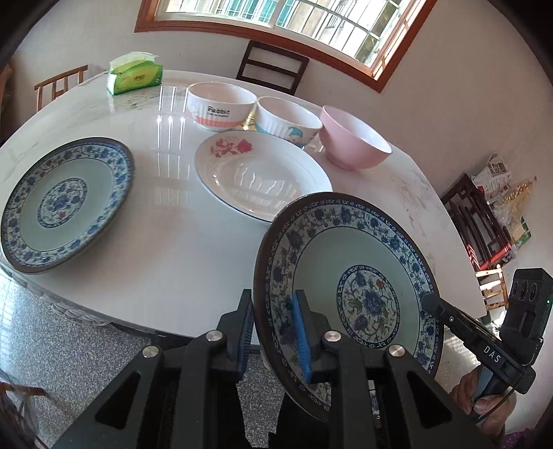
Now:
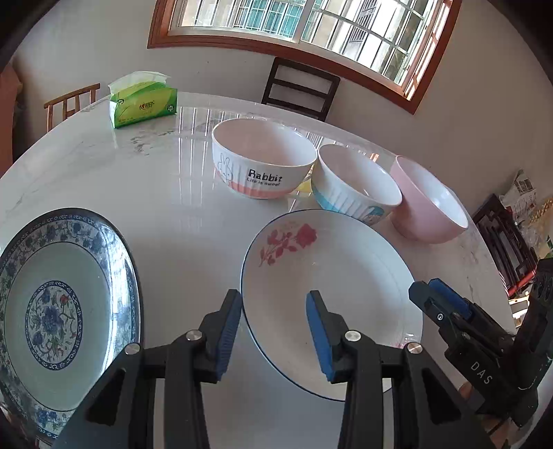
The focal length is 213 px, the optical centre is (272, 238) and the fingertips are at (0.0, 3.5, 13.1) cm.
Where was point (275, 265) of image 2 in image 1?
[221, 159]
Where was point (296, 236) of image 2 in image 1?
[237, 146]
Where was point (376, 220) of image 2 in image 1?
[299, 141]
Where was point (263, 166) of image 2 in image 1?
[217, 104]
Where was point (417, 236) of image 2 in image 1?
[342, 160]
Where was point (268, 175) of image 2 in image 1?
[220, 110]
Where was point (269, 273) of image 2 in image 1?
[217, 163]
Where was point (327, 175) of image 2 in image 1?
[260, 110]
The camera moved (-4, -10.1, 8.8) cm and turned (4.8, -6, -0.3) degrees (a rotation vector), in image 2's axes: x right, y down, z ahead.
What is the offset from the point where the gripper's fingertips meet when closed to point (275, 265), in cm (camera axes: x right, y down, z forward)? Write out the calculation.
Match in image 1: (221, 159)
Lens distortion: too large to triangulate
Estimated depth ~ 17.3 cm
Right of the camera = (x - centre x) * depth / focal length = (275 - 272) * 17.3 / 213 = 0.2 cm
Down from the camera = (y - centre y) * depth / focal length = (265 - 238) * 17.3 / 213 = 2.2 cm
Offset = (right, down, depth) - fingertips = (0.2, 2.2, 17.3) - (0.0, 3.5, 13.1) = (0.2, -1.3, 4.2) cm
Would closing now pinch that exact spot? no
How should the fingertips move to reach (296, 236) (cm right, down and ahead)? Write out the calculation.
Match in image 1: (237, 146)
Lens distortion: too large to triangulate
Estimated depth ~ 19.1 cm
Right of the camera = (x - centre x) * depth / focal length = (296 - 272) * 19.1 / 213 = 2.2 cm
Down from the camera = (y - centre y) * depth / focal length = (236 - 238) * 19.1 / 213 = -0.2 cm
Offset = (right, down, depth) - fingertips = (2.2, -0.2, 19.1) - (0.0, 3.5, 13.1) = (2.2, -3.7, 6.0) cm
Would closing now pinch that exact spot? no
